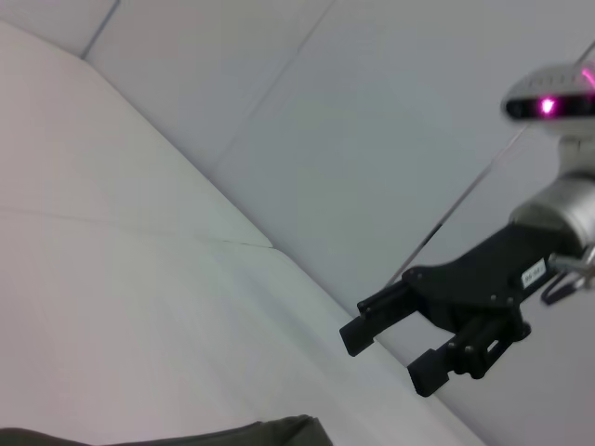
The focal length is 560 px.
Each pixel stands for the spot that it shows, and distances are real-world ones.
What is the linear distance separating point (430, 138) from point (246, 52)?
0.336m

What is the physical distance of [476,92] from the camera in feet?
2.572

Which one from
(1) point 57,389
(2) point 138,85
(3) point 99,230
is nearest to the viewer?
(1) point 57,389

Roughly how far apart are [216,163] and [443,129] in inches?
14.50

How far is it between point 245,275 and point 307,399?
203mm

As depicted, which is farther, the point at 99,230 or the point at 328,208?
the point at 328,208

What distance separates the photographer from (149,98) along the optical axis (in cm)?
99.6

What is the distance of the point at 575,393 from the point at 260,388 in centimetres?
46.0

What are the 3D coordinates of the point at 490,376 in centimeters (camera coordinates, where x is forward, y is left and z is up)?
(76.1, -26.5, -20.1)

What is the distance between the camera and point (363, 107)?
0.845 m

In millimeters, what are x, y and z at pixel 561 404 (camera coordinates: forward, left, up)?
(727, -343, -228)

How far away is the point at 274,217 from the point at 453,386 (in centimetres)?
35.9

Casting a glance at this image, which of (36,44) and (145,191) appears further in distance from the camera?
(36,44)

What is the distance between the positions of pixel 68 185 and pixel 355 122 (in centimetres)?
44.1

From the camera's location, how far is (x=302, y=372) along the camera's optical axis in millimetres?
560

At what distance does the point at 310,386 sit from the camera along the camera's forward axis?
0.544 m

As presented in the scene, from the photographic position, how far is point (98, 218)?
54.3cm

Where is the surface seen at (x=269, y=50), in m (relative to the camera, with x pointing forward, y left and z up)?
(0.910, 0.035, 0.281)

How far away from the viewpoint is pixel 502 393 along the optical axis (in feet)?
2.473

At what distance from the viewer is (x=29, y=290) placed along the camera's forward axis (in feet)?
1.258

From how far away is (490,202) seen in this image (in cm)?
76.8

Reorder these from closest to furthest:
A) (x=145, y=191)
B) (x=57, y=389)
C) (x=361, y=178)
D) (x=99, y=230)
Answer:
(x=57, y=389) < (x=99, y=230) < (x=145, y=191) < (x=361, y=178)

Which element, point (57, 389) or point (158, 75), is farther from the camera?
point (158, 75)
